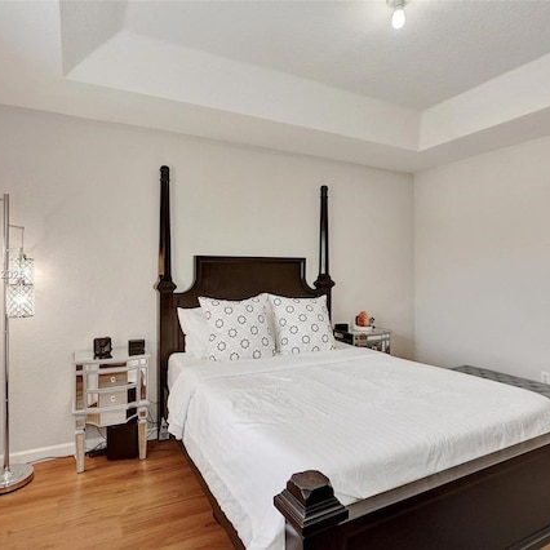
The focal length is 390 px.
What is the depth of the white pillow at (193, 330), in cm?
288.9
